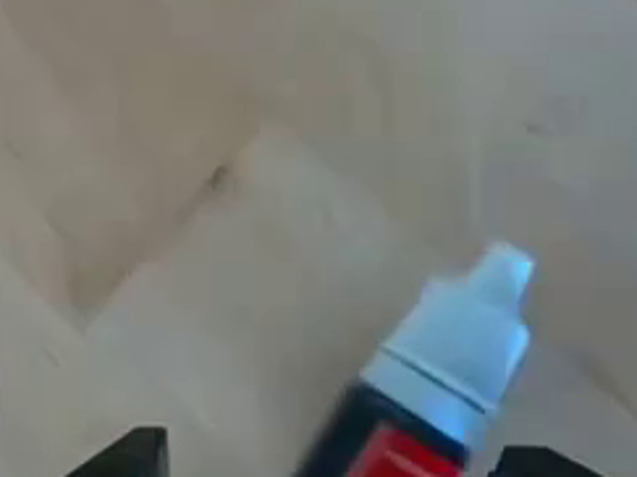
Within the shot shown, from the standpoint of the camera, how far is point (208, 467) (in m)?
0.12

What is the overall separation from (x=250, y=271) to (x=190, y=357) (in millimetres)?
16

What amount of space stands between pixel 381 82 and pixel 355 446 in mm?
56

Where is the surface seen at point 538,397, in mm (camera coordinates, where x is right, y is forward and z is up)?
(31, 120, -22)

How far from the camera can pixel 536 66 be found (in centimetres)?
12.9

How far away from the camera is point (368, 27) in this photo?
0.13 m

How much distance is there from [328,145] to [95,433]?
56 mm

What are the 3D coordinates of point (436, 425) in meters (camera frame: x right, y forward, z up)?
(0.014, 0.104, -0.023)

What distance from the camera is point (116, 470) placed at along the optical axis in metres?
0.09

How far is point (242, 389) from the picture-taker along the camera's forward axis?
0.12 meters

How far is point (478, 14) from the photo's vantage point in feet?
0.43

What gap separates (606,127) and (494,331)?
3.7 centimetres

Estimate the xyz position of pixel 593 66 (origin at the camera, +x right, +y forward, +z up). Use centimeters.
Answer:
(3.9, 12.8, 2.4)

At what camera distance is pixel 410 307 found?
0.407 feet

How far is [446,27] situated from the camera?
0.432ft

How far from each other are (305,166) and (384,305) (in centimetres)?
2.4

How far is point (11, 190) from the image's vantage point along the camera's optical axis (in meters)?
0.13

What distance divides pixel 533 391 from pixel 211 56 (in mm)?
70
